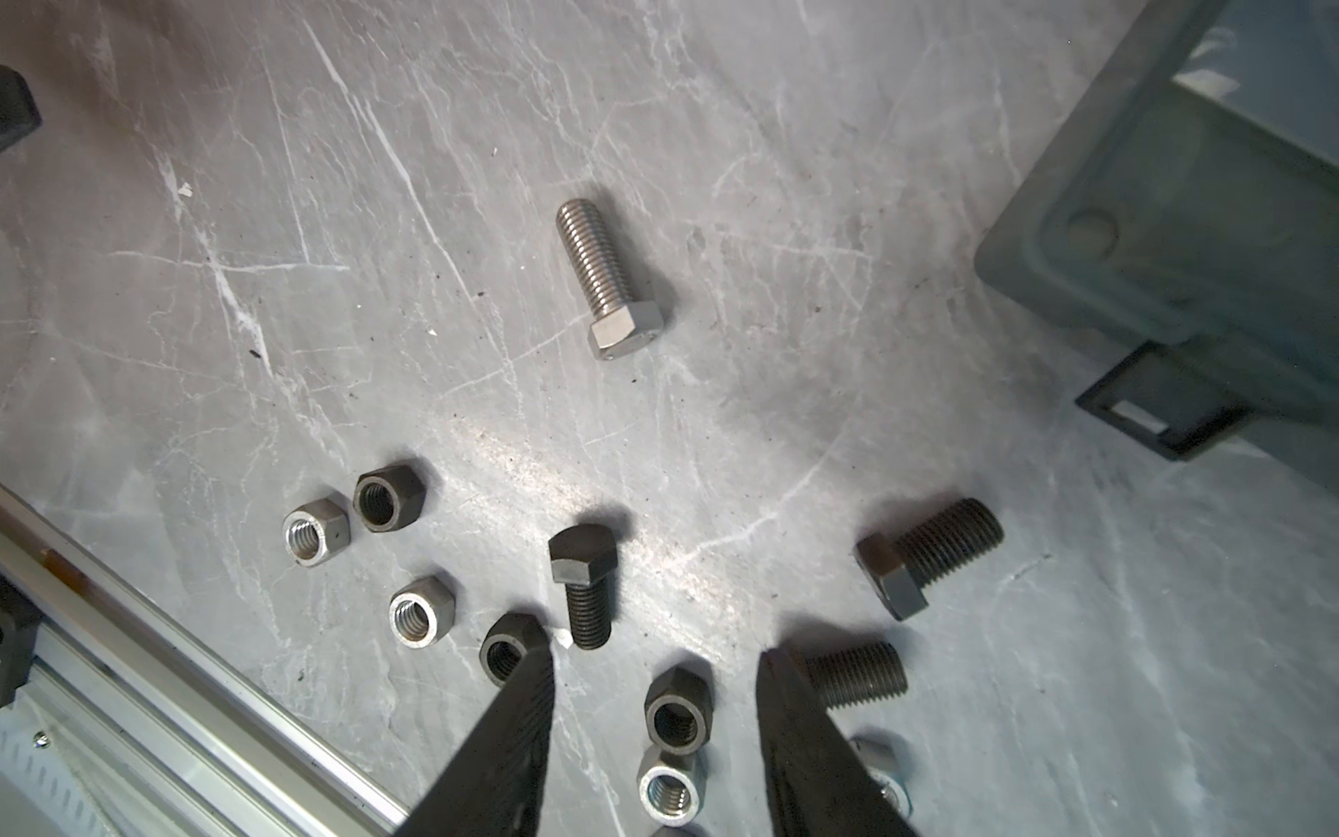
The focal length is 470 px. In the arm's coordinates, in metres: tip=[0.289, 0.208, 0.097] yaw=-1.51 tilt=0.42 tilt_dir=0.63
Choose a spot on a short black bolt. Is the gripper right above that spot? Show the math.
Short black bolt: pixel (583, 547)
Spot straight below the gripper: (703, 524)
Gap right in the image: about -0.041 m
Gap up in the image: about -0.005 m
Image right, in the arm's axes = (cos(yaw), sin(yaw)) = (cos(-1.51), sin(-1.51)) = (0.061, -0.998)
Image up, in the arm's axes = (-sin(yaw), cos(yaw)) = (0.998, 0.061)
Move = gap right * image right + gap up * image up = -0.041 * (0.061, -0.998) + (-0.005) * (0.998, 0.061) = (-0.007, 0.041) m
Target = tip + move = (0.289, 0.208) + (-0.007, 0.041) = (0.282, 0.249) m
Length of the move = sqrt((-0.007)^2 + 0.041^2) = 0.042 m
Lined up (within 0.02 m)? 0.042 >= 0.02, so no
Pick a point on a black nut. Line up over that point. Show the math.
Black nut: pixel (388, 495)
Spot straight below the gripper: (703, 524)
Gap right in the image: about -0.134 m
Gap up in the image: about 0.003 m
Image right, in the arm's axes = (cos(yaw), sin(yaw)) = (cos(-1.51), sin(-1.51)) = (0.061, -0.998)
Image up, in the arm's axes = (-sin(yaw), cos(yaw)) = (0.998, 0.061)
Move = gap right * image right + gap up * image up = -0.134 * (0.061, -0.998) + 0.003 * (0.998, 0.061) = (-0.005, 0.134) m
Target = tip + move = (0.289, 0.208) + (-0.005, 0.134) = (0.284, 0.342) m
Length of the move = sqrt((-0.005)^2 + 0.134^2) = 0.134 m
Lined up to begin with (within 0.02 m)? 0.134 >= 0.02, so no
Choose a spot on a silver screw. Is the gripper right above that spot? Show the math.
Silver screw: pixel (630, 321)
Spot straight below the gripper: (703, 524)
Gap right in the image: about -0.021 m
Gap up in the image: about 0.068 m
Image right, in the arm's axes = (cos(yaw), sin(yaw)) = (cos(-1.51), sin(-1.51)) = (0.061, -0.998)
Image up, in the arm's axes = (-sin(yaw), cos(yaw)) = (0.998, 0.061)
Move = gap right * image right + gap up * image up = -0.021 * (0.061, -0.998) + 0.068 * (0.998, 0.061) = (0.067, 0.025) m
Target = tip + move = (0.289, 0.208) + (0.067, 0.025) = (0.356, 0.233) m
Length of the move = sqrt(0.067^2 + 0.025^2) = 0.072 m
Lined up (within 0.02 m)? 0.072 >= 0.02, so no
